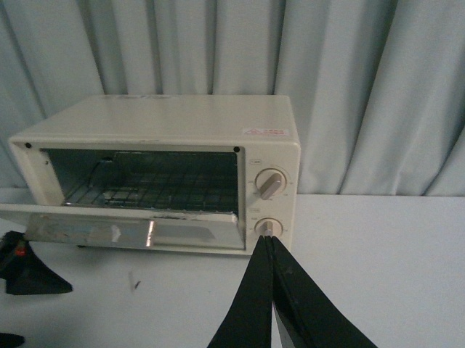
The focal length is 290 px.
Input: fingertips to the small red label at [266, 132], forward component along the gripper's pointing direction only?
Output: 10.0in
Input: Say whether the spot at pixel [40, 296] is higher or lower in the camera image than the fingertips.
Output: Lower
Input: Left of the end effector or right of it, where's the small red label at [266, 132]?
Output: Right
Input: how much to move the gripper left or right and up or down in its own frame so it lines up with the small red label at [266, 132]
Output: 1.2in right, then 2.3in down
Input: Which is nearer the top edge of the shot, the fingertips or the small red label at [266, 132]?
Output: The small red label at [266, 132]
